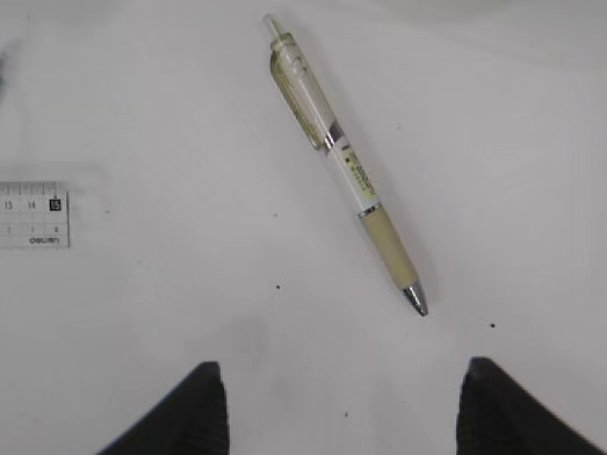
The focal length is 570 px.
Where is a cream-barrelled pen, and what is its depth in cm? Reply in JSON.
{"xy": [295, 80], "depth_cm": 24.6}
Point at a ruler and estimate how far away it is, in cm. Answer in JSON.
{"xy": [14, 214], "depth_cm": 25.6}
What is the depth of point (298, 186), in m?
0.260
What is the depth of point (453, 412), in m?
0.270
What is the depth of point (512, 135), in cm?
26.0
